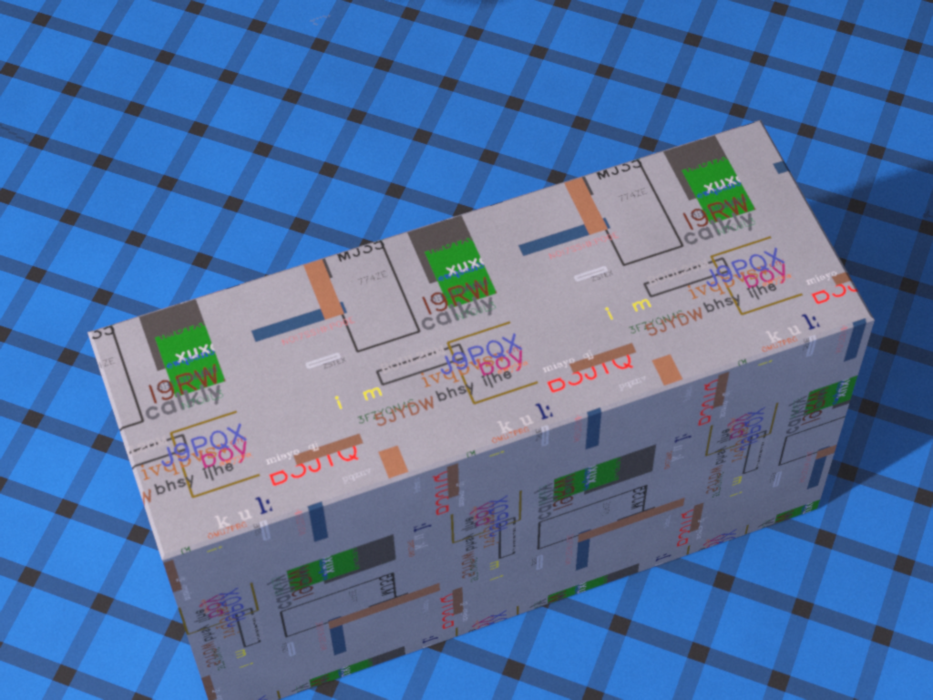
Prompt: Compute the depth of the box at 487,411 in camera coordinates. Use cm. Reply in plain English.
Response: Roughly 43.4 centimetres from the viewpoint.

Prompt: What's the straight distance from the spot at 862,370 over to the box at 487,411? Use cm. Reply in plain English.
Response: About 15.3 centimetres.

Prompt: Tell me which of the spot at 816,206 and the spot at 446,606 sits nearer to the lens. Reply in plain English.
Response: Looks like the spot at 446,606.

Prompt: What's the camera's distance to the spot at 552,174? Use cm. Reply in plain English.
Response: Depth: 58.2 centimetres.

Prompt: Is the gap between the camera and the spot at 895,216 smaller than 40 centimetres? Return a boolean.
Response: False

